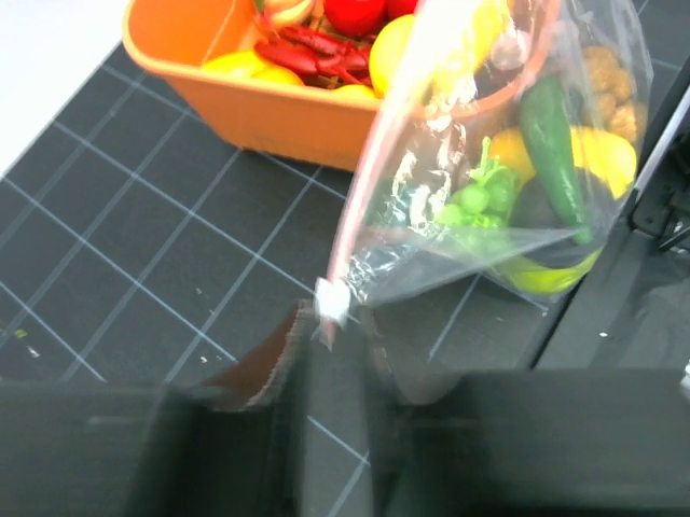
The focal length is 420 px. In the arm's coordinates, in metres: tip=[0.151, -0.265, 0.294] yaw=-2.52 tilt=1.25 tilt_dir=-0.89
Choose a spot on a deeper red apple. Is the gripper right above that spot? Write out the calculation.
Deeper red apple: pixel (356, 18)
Where the gripper would land: (397, 383)
Error right in the image: about -0.019 m
Error up in the image: about 0.389 m
Image right, in the arm's axes = (cos(yaw), sin(yaw)) = (cos(-2.52), sin(-2.52)) = (-0.813, -0.582)
Image up, in the arm's axes = (-sin(yaw), cos(yaw)) = (0.582, -0.813)
Move = error right * image right + error up * image up = -0.019 * (-0.813, -0.582) + 0.389 * (0.582, -0.813) = (0.242, -0.305) m
Target = tip + move = (0.151, -0.265) + (0.242, -0.305) = (0.393, -0.570) m
Length of the move = sqrt(0.242^2 + (-0.305)^2) = 0.389 m
Lined up (within 0.02 m)? 0.389 >= 0.02, so no
